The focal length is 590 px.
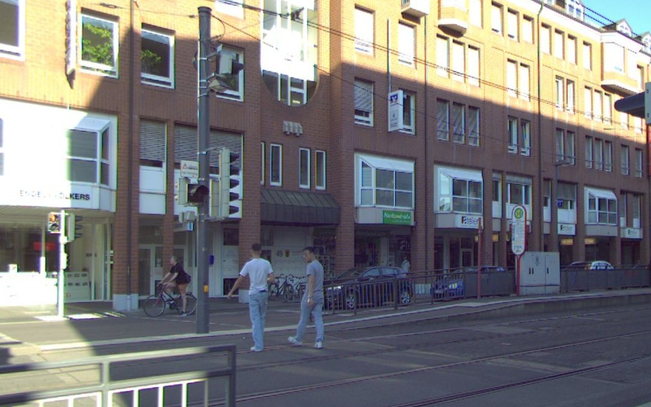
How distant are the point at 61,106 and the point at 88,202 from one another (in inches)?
128

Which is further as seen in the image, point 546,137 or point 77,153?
point 546,137

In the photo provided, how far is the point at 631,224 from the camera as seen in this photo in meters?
42.9

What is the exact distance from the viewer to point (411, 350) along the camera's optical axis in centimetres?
932

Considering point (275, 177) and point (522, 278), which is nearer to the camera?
point (522, 278)

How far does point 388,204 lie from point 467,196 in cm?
666

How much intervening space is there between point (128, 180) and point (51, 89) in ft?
11.9

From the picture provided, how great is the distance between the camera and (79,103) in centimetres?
2036

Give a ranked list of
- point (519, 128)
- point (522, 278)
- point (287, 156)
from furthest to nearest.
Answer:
point (519, 128) > point (287, 156) > point (522, 278)

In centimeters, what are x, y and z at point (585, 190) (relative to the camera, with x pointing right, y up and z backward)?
(1758, 81, -3885)

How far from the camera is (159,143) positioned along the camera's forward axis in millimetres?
22095

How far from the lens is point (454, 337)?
1077cm

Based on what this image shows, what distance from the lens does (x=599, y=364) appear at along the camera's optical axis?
7.93 metres

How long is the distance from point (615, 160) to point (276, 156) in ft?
91.7

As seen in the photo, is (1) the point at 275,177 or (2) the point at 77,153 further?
(1) the point at 275,177

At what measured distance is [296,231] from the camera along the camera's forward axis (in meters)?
29.0

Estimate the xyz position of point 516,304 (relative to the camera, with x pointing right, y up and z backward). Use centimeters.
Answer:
(525, -264, -1570)

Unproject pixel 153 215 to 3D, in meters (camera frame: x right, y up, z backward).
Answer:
(-7.14, -0.51, -25.12)

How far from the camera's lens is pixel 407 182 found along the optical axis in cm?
2857

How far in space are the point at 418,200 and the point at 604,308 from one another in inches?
550

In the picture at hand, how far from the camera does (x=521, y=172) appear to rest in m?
35.3

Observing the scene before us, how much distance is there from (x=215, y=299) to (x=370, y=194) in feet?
27.3

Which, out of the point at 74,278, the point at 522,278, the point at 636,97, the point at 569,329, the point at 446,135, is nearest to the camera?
the point at 636,97
